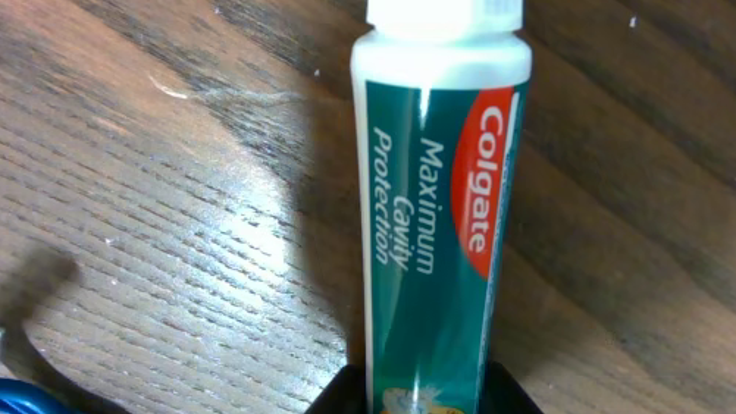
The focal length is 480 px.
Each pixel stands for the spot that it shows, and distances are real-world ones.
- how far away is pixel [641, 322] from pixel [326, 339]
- 61 mm
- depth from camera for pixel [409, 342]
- 67 mm
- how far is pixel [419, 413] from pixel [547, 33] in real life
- 61 mm
